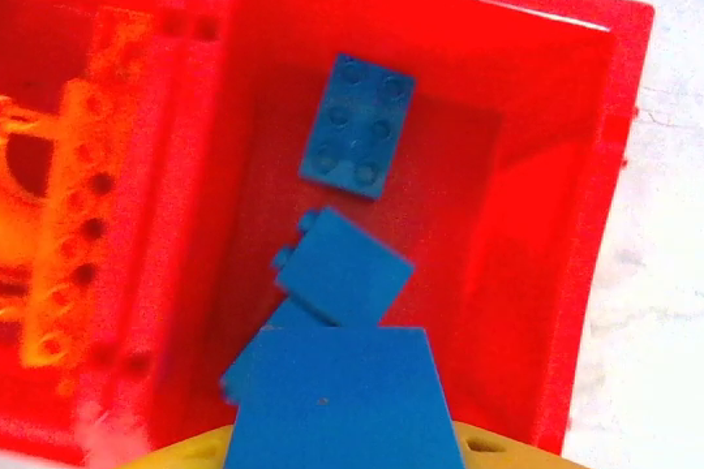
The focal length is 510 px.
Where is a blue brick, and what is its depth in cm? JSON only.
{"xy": [347, 278], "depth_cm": 17.6}
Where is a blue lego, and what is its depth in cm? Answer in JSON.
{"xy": [359, 123], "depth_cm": 18.8}
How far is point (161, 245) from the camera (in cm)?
13.0
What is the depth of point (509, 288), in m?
0.17
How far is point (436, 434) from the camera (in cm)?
7.2
